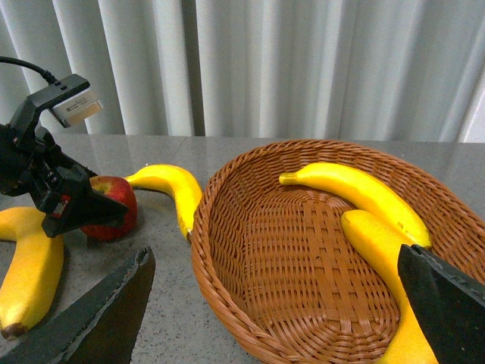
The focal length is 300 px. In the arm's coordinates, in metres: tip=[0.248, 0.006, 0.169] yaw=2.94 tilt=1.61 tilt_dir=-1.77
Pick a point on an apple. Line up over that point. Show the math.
Apple: at (130, 205)
Spot straight below the gripper: below the picture
Gap right in the picture ≈ -0.143 m
Gap up in the picture ≈ 0.219 m
Picture right, in the arm's axes = (cos(yaw), sin(yaw)) = (cos(2.94), sin(2.94)) = (-0.980, 0.200)
Picture up, in the arm's axes = (-sin(yaw), cos(yaw)) = (-0.200, -0.980)
Move = gap right × picture right + gap up × picture up = -0.143 × (-0.980, 0.200) + 0.219 × (-0.200, -0.980) = (0.096, -0.243) m
New position = tip + move = (0.248, 0.006) + (0.096, -0.243) = (0.344, -0.237) m
Length of the move = √(0.096² + (-0.243)²) = 0.261 m
Lined up before moving (within 0.02 m)? 0.261 ≥ 0.02, so no
